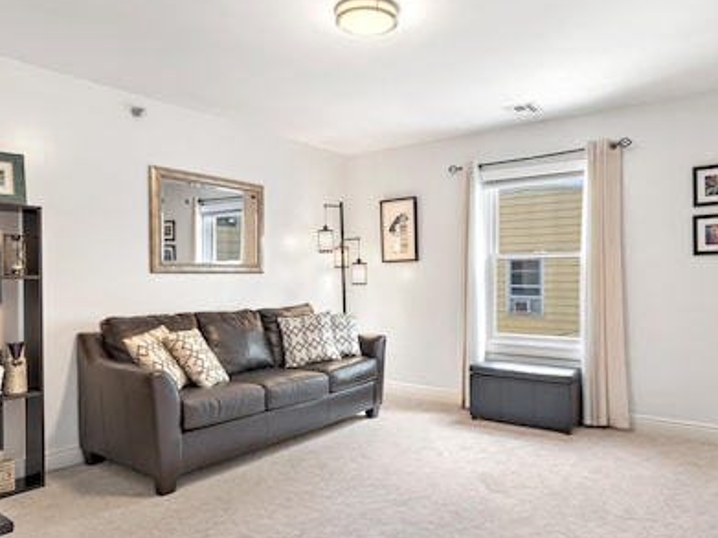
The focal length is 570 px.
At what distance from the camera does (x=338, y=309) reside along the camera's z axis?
5993mm

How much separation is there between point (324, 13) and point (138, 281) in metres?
2.38

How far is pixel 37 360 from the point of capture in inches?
131

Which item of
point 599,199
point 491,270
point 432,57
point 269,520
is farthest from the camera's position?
point 491,270

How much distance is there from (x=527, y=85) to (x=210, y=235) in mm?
2702

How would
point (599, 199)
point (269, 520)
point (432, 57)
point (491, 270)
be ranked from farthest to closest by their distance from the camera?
point (491, 270)
point (599, 199)
point (432, 57)
point (269, 520)

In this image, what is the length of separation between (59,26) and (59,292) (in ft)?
5.31

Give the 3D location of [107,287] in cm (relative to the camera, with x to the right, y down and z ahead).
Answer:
(-173, 12, 393)

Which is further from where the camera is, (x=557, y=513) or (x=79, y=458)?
(x=79, y=458)

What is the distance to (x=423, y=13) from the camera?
2799 millimetres

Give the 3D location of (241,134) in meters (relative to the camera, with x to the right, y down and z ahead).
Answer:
(-1.02, -1.17, 4.93)

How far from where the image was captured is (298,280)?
216 inches

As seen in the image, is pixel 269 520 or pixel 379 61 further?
pixel 379 61

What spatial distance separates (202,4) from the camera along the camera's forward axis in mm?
2708

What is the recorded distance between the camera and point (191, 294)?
4.53 metres

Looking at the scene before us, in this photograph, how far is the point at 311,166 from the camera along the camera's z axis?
18.6 feet

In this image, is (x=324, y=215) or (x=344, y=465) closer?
(x=344, y=465)

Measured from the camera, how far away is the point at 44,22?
2.91 meters

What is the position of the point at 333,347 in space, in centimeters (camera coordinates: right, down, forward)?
(-21, 65, 468)

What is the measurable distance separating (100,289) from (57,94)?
129 cm

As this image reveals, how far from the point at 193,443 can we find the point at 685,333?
3.51m

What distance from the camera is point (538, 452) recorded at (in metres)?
3.83

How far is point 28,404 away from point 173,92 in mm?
2263
